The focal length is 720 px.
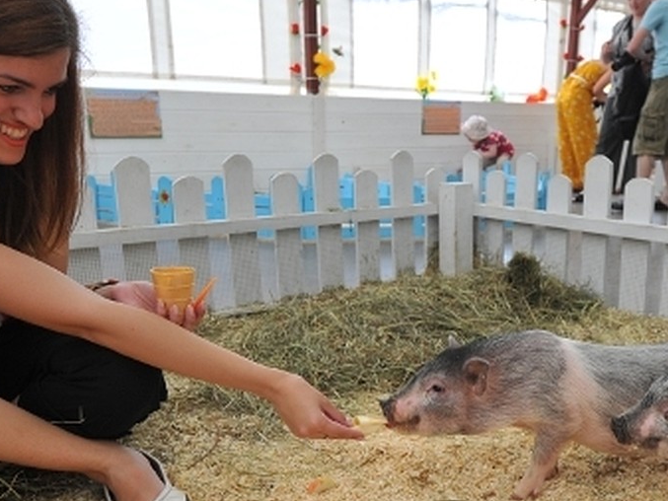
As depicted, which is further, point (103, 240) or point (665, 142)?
point (665, 142)

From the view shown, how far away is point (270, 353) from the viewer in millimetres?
2747

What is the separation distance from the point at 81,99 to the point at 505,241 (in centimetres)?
266

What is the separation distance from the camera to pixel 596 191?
3.30 metres

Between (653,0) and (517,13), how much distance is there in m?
4.48

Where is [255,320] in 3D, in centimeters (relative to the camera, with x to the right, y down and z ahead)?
(-34, 31, 320)

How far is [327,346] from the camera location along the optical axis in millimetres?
2780

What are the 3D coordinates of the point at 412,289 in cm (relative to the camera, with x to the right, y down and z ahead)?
(37, 18, 334)

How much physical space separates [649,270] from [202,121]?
4.83m

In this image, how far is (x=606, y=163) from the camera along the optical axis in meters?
3.25

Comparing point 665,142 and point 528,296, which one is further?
point 665,142

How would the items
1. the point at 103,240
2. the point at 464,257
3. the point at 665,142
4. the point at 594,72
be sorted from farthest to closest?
the point at 594,72
the point at 665,142
the point at 464,257
the point at 103,240

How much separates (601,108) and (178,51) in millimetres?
4340

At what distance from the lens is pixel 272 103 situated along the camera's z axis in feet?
24.1

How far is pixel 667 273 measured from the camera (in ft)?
10.2

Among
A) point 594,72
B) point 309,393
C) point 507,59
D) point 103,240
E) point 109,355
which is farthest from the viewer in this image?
point 507,59

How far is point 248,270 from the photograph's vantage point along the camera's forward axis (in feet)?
10.9

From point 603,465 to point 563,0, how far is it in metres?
8.71

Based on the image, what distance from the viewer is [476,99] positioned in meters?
9.08

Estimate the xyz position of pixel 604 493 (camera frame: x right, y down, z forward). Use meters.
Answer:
(0.68, 0.61, 1.70)

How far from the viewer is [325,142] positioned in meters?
7.70

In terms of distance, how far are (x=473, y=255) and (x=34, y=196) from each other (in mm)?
2525
